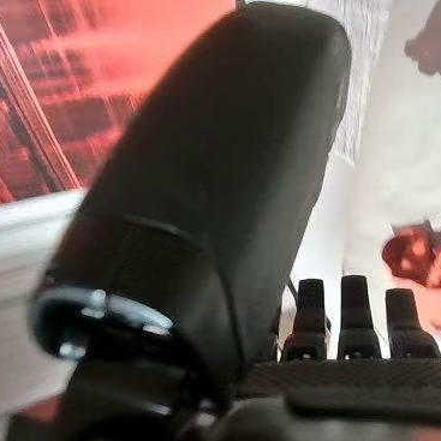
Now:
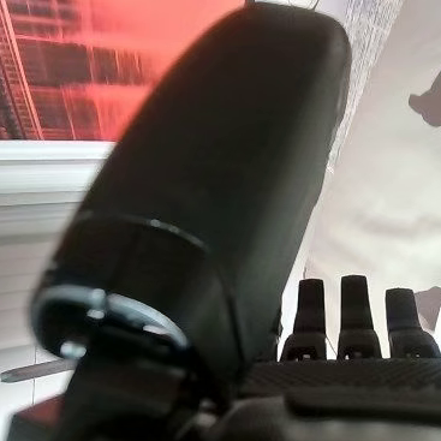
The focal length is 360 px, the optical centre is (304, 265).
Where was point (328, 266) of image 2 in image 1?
[366, 264]
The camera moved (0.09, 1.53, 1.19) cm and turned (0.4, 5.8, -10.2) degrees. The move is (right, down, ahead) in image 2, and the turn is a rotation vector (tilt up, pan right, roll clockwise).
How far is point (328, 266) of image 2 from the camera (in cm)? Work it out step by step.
Match in image 1: (366, 264)
Lens distortion: small
With the camera's turn undone = (366, 264) rotated by (-0.4, -5.8, 10.2) degrees = (328, 274)
Disparity in y = 274 - 266 = 8 px, too small to triangulate
Depth by eye ≈ 61.9 cm
